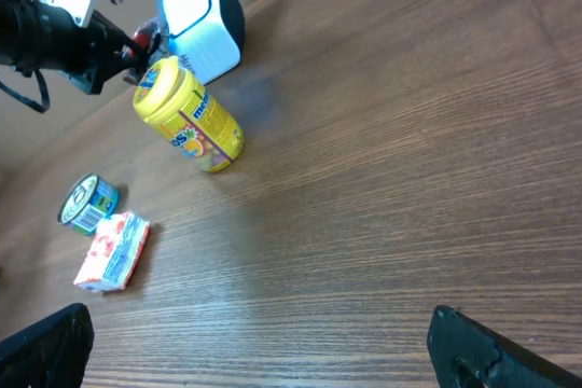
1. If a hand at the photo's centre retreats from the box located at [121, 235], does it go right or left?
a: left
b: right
b
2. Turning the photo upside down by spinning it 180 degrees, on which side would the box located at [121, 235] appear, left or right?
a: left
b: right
b
